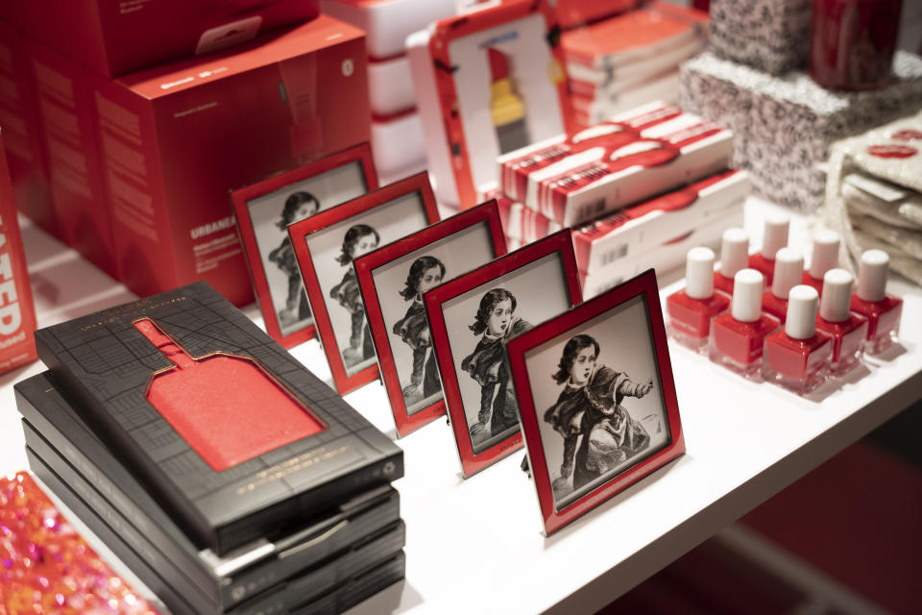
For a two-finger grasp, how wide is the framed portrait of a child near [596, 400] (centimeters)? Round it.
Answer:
10 cm.
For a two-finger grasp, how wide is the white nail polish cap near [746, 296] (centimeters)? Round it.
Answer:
2 cm.
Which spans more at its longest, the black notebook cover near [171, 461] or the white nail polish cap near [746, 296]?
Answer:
The black notebook cover.
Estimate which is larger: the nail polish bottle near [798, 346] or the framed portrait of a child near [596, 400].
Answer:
The framed portrait of a child.
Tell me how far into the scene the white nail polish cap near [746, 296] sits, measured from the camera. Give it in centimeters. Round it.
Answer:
101 cm.
